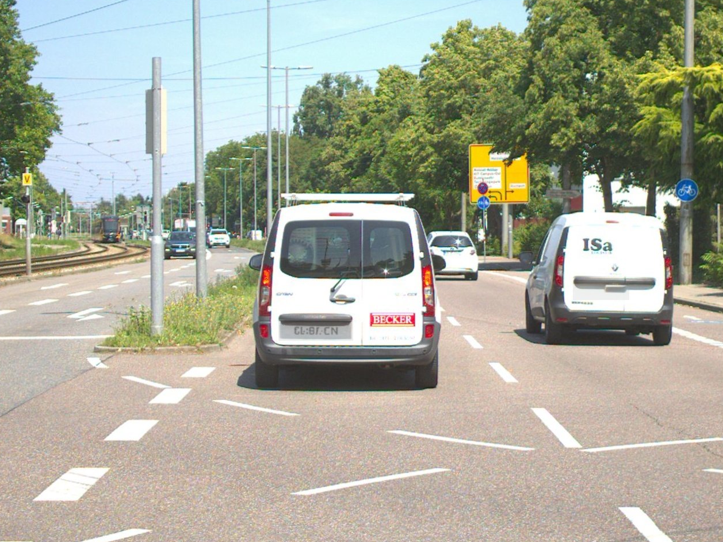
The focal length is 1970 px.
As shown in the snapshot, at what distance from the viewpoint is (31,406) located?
16.6 meters

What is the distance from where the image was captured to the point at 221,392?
18.2m

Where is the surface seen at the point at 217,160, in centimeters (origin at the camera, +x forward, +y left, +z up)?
(3210, 235, 178)

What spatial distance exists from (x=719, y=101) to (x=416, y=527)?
46.7 meters

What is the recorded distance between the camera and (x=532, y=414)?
52.8 feet

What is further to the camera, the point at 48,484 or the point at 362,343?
the point at 362,343

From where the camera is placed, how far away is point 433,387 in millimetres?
18316

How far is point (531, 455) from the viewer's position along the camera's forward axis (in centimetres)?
1330

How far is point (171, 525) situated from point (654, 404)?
796 cm

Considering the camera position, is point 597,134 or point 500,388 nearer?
point 500,388

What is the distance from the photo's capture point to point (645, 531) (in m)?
9.85

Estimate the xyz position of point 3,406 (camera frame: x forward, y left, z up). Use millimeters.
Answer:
(16655, 3010, -1135)

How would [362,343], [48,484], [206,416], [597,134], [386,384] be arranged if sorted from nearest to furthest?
[48,484] < [206,416] < [362,343] < [386,384] < [597,134]

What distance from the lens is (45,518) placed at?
10.3 m

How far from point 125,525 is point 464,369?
1128cm

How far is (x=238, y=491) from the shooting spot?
452 inches

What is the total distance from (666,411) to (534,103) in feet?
203

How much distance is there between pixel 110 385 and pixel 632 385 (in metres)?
5.07

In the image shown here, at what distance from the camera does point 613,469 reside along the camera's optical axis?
487 inches

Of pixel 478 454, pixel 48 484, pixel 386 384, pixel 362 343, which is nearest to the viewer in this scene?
pixel 48 484

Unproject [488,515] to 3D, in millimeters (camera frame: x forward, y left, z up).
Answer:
(10494, -673, -1296)

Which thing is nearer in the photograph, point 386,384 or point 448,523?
point 448,523

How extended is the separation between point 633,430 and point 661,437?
56 centimetres
